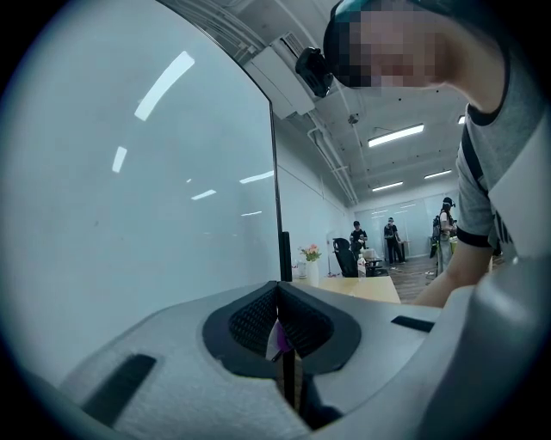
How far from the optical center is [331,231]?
2754 mm

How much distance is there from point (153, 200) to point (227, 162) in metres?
0.14

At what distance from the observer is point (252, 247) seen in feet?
0.84

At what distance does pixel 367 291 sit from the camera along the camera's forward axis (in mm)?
678

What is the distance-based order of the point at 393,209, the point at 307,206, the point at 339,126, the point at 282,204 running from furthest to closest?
the point at 393,209, the point at 339,126, the point at 307,206, the point at 282,204

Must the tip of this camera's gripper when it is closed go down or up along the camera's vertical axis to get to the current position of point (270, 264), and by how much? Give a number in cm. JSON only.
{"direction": "down", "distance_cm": 5.2}

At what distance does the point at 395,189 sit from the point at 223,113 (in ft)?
19.51

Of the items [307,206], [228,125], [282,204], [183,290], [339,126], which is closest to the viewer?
[183,290]

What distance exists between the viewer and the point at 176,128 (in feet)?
0.50

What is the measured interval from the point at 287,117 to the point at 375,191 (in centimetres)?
450.3

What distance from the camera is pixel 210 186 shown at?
197 millimetres

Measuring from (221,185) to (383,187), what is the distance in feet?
18.40

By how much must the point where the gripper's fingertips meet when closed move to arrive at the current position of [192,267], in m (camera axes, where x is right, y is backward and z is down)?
(-0.122, -0.047, 0.015)

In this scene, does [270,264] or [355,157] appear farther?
[355,157]

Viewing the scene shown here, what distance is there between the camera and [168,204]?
146mm

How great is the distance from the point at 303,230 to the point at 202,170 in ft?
5.84

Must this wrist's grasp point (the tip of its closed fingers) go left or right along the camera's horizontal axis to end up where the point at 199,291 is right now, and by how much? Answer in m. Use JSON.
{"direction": "left", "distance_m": 0.115}

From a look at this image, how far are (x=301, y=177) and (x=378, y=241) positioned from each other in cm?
411.9

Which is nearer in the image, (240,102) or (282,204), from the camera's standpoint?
(240,102)

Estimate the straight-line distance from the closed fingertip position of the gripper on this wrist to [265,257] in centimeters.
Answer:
17.7

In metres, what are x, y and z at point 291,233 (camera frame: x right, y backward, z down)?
(0.210, -1.626, 0.187)

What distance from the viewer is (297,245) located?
1685 mm

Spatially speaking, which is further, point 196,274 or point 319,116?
point 319,116

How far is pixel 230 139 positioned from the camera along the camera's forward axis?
0.24 metres

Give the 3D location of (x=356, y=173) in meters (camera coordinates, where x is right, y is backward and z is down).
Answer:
(3.035, -4.230, -1.684)

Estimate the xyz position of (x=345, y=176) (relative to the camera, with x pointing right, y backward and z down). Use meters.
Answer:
(1.789, -2.982, -1.062)

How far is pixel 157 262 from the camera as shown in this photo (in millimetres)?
125
